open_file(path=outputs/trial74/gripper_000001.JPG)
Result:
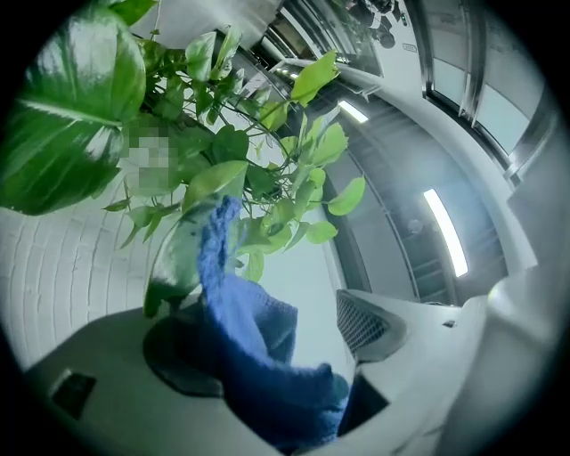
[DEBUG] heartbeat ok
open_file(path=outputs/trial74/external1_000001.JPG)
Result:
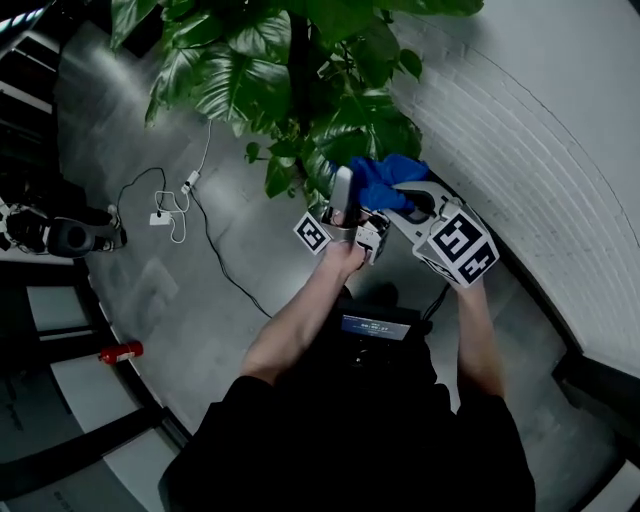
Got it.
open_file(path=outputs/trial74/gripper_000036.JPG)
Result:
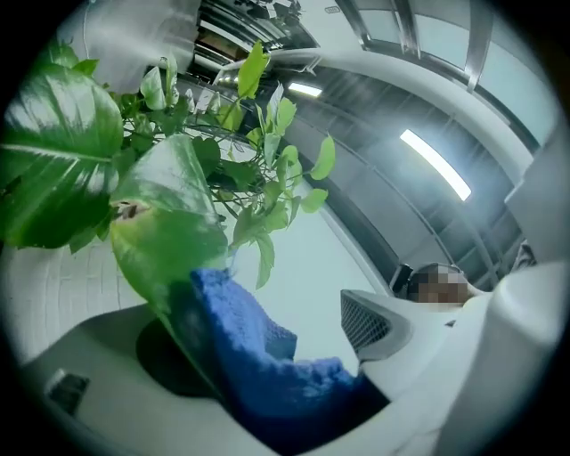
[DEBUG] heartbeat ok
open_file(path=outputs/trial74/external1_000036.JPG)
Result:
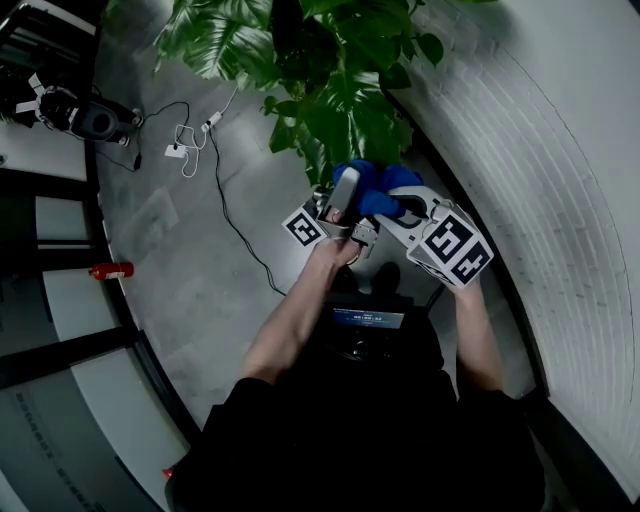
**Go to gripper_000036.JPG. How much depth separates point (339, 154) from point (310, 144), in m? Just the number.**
0.33

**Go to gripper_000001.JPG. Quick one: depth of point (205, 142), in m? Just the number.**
0.24

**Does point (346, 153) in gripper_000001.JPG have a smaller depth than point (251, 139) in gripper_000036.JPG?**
No.

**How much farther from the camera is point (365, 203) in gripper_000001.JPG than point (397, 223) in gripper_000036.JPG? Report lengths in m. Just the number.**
0.38

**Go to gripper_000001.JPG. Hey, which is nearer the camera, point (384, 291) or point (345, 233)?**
point (384, 291)

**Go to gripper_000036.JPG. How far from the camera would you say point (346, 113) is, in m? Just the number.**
2.01

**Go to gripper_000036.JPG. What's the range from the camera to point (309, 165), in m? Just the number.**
2.36

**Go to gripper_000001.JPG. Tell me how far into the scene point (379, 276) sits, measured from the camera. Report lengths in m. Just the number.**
1.54

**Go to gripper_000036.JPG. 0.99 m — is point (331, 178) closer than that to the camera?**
No.

